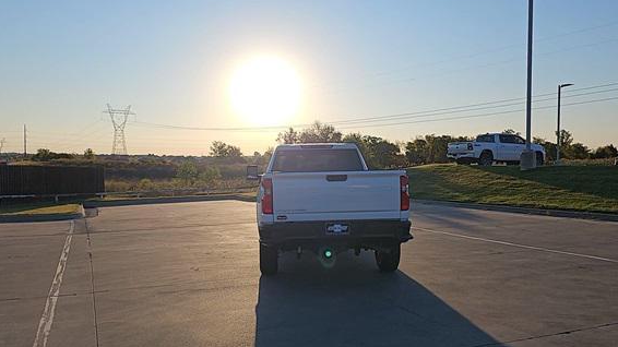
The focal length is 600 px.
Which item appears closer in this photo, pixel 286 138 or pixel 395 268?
pixel 395 268

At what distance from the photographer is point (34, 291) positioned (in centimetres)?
857

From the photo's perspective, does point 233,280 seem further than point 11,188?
No

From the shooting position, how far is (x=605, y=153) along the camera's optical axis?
72516 millimetres

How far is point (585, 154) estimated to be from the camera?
252 feet

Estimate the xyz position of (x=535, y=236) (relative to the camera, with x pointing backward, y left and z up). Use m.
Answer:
(-13.84, -5.21, -1.44)

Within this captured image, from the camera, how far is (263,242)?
8332 millimetres

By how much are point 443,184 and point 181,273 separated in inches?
831

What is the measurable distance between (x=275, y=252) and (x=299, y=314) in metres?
2.37

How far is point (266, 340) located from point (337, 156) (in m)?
5.77

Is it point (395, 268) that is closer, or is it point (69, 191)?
point (395, 268)

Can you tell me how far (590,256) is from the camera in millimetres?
10711

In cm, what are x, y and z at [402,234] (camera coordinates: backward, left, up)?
(-837, -130, -84)

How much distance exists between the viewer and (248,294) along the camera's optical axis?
8124 millimetres

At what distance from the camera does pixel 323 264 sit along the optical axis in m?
10.4

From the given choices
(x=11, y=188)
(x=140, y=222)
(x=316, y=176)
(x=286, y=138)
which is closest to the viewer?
(x=316, y=176)

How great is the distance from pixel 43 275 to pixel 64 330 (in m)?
3.85

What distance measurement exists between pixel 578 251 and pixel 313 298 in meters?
6.21

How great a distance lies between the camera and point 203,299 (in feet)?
25.8

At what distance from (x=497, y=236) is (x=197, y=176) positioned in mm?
46288

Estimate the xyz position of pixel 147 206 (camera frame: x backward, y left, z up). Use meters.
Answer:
(-29.08, 7.75, -1.60)

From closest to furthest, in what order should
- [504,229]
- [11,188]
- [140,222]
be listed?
[504,229] → [140,222] → [11,188]

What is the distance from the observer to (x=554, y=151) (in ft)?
248
